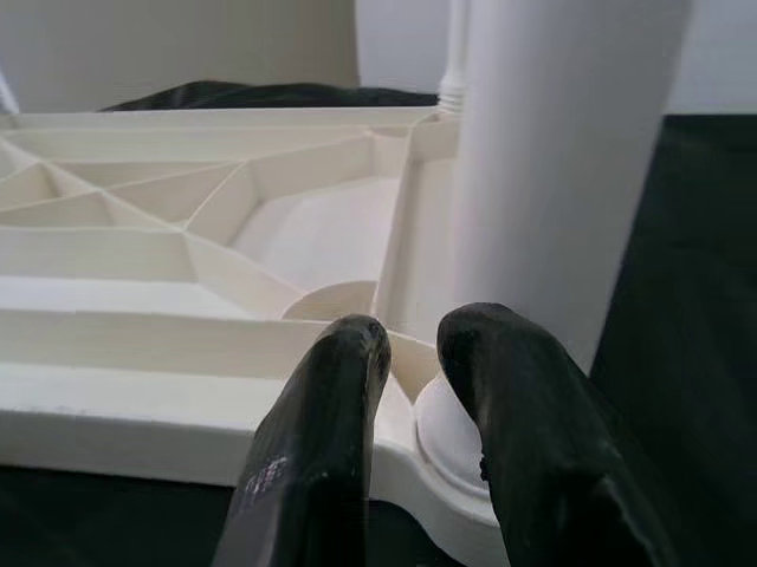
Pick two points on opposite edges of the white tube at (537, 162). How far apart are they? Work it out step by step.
Actual size ~ 3.2 cm
Edge pixels: (461, 145), (641, 186)
Size in the image = sqrt((641 - 461)**2 + (186 - 145)**2) = 185 px
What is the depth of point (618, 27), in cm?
6.9
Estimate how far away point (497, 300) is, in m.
0.094
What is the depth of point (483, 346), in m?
0.080
